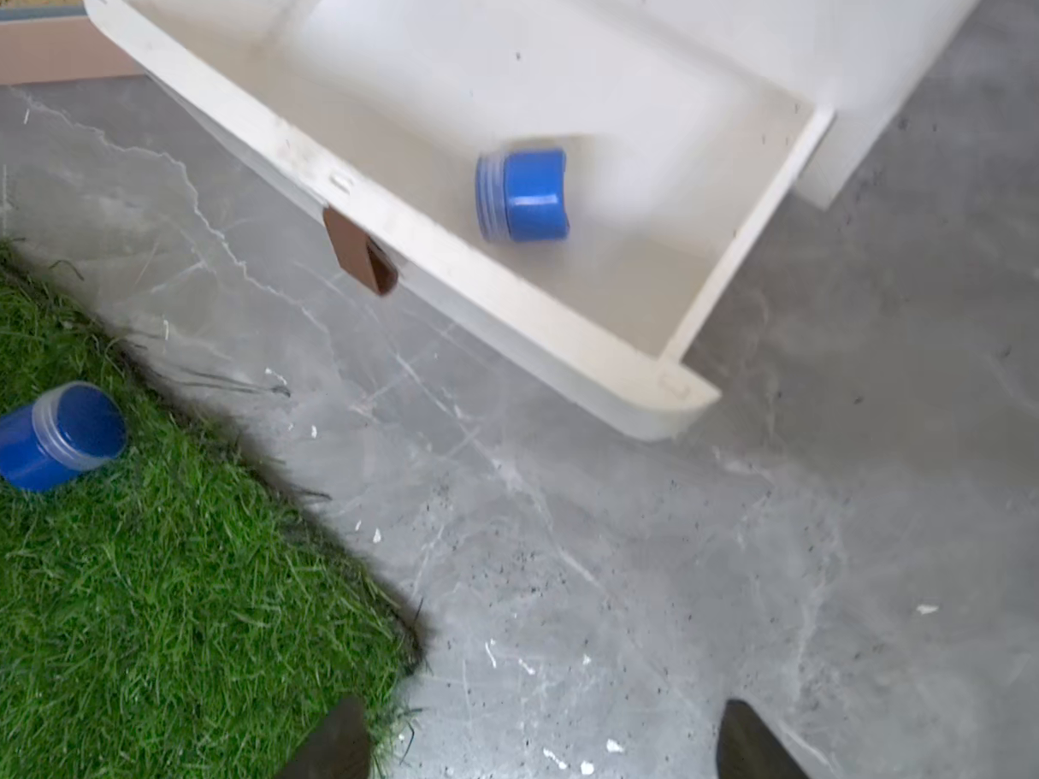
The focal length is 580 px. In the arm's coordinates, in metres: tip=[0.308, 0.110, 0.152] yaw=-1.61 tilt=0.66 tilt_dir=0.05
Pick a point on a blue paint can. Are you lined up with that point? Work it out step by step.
Blue paint can: at (49, 442)
Spot straight below the gripper: (558, 606)
Error right in the image: about -0.206 m
Error up in the image: about 0.059 m
Image right, in the arm's axes = (cos(yaw), sin(yaw)) = (cos(-1.61), sin(-1.61)) = (-0.039, -0.999)
Image up, in the arm's axes = (-sin(yaw), cos(yaw)) = (0.999, -0.039)
Move = error right * image right + error up * image up = -0.206 * (-0.039, -0.999) + 0.059 * (0.999, -0.039) = (0.067, 0.203) m
Target = tip + move = (0.308, 0.110) + (0.067, 0.203) = (0.375, 0.313) m
Length of the move = sqrt(0.067^2 + 0.203^2) = 0.214 m
Lined up (within 0.02 m)? 0.214 >= 0.02, so no
